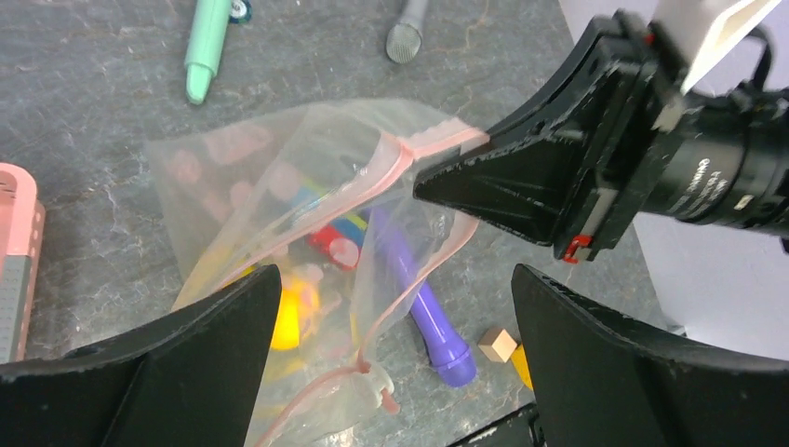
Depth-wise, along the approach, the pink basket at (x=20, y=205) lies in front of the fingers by 11 cm.
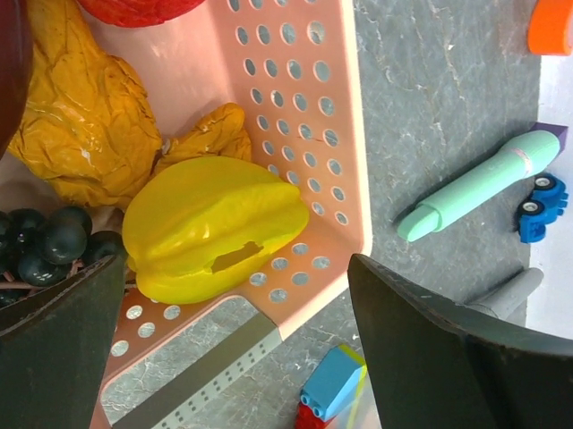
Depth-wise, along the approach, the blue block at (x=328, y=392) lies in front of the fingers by 2 cm.
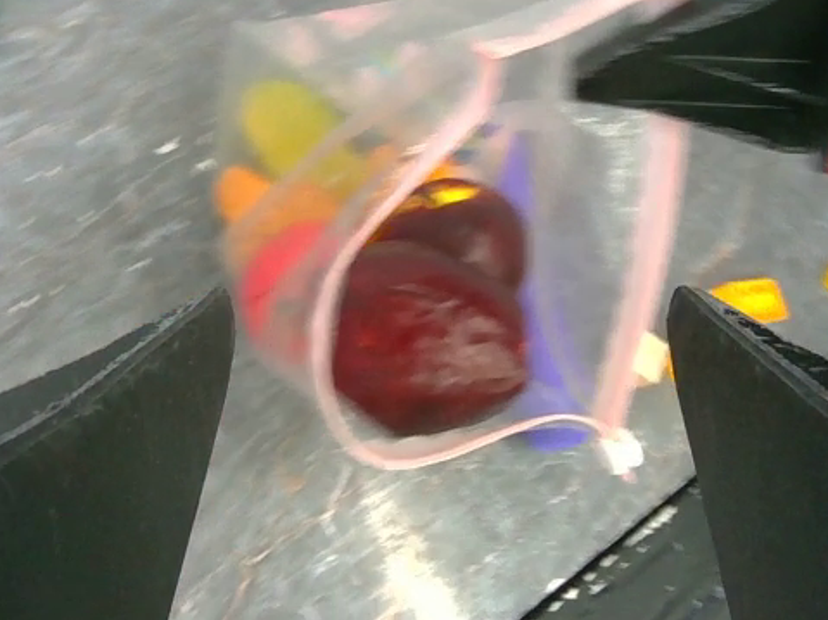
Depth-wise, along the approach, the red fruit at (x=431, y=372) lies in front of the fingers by 4 cm.
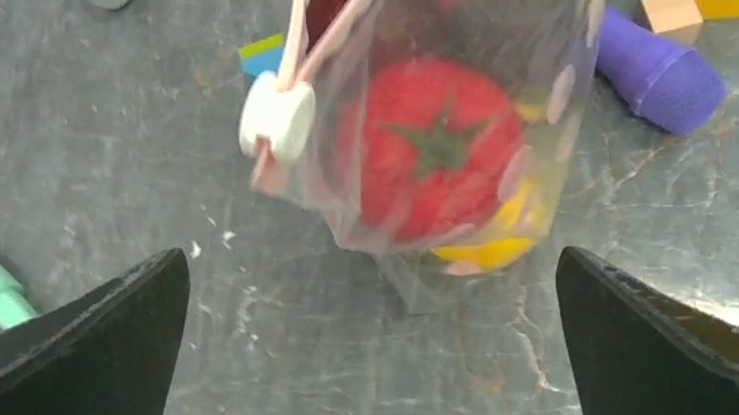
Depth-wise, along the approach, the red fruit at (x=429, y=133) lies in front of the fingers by 8 cm.
